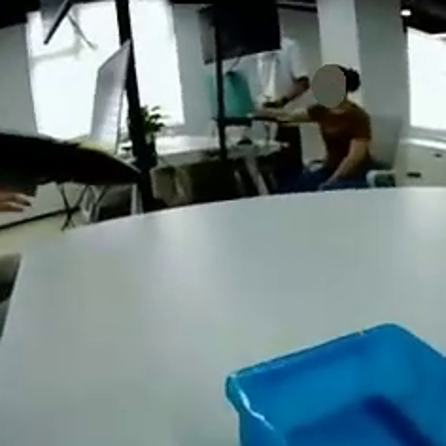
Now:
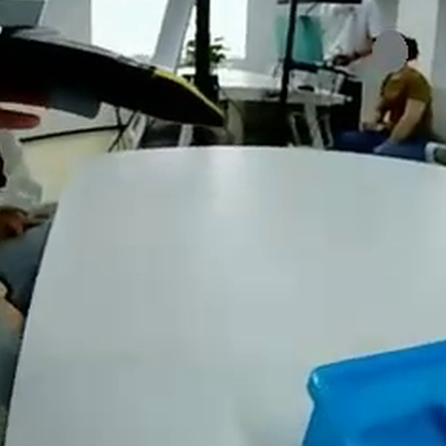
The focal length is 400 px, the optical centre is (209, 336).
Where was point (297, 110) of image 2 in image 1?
[240, 165]
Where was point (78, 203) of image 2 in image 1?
[35, 275]
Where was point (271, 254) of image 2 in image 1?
[207, 297]
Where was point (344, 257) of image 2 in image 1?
[278, 288]
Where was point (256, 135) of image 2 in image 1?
[203, 194]
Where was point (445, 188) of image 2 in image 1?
[383, 206]
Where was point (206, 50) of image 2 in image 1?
[141, 120]
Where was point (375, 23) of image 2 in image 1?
[298, 65]
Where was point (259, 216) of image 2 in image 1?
[197, 266]
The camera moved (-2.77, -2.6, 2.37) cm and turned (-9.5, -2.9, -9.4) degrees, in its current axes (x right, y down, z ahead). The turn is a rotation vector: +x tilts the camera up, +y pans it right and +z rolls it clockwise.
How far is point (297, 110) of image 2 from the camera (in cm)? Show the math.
Same point in image 1: (240, 165)
Lens distortion: too large to triangulate
Depth ≈ 212.9 cm
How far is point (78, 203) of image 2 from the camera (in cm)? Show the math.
Same point in image 1: (35, 275)
Lens distortion: too large to triangulate
Depth ≈ 45.3 cm
